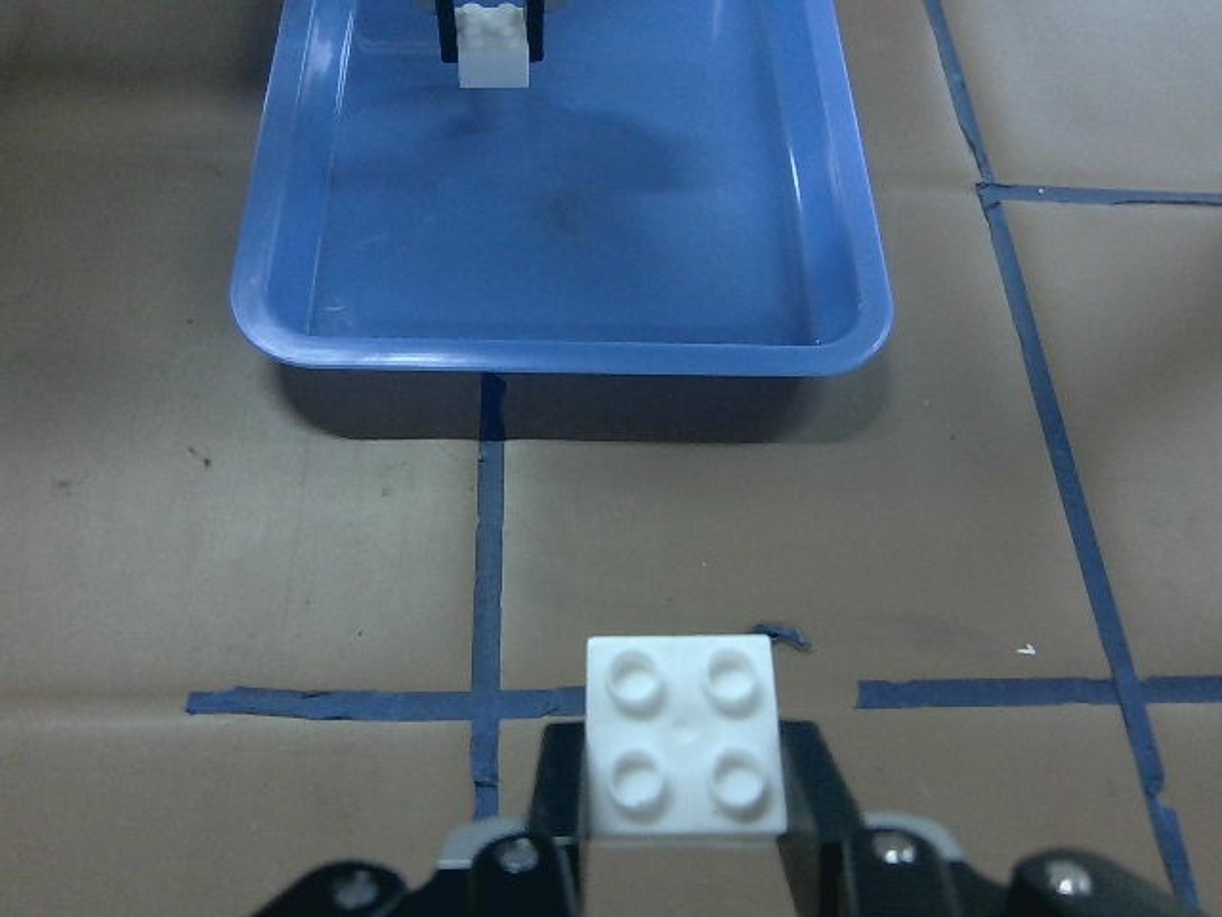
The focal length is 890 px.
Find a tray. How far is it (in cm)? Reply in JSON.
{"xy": [652, 211], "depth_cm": 41.4}
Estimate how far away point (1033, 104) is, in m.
0.466
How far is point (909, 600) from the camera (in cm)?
34.1
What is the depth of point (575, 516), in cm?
34.6
